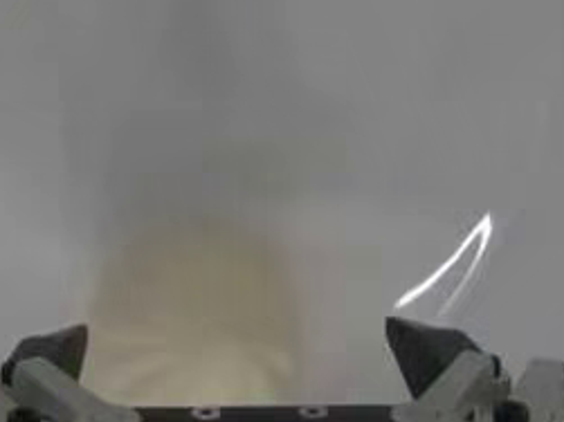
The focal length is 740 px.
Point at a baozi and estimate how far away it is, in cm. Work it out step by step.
Location: (203, 315)
Endpoints: (88, 316), (297, 316)
Apparent span = 297 - 88 = 209 px
Actual span: about 8.5 cm
Distance = focal length * actual span / apparent span = 740 * 8.5 / 209 = 30.1 cm
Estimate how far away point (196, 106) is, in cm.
27.8
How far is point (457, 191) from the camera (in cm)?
31.6
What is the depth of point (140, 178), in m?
0.275
